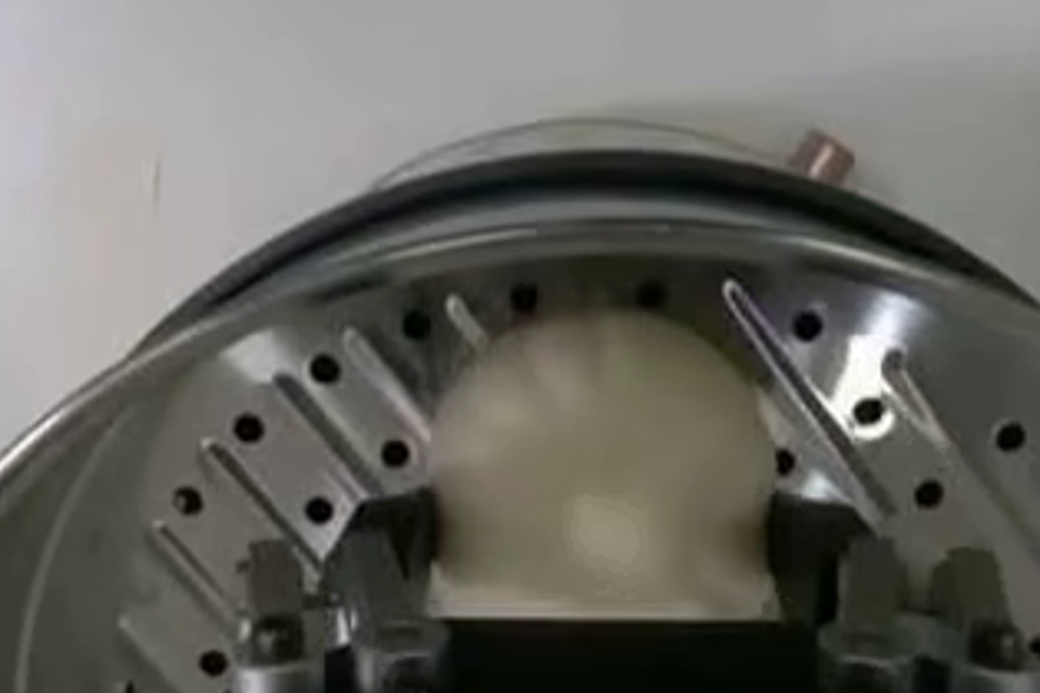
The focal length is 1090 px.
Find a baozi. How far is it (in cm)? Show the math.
Pixel: (597, 459)
Endpoints: (428, 464), (773, 464)
Apparent size = 773 - 428 = 345 px
True size ≈ 7.4 cm
Depth = focal length · true size / apparent size = 1090 · 7.4 / 345 = 23.4 cm
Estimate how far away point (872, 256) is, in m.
0.17
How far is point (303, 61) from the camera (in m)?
0.37
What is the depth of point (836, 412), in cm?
24.6
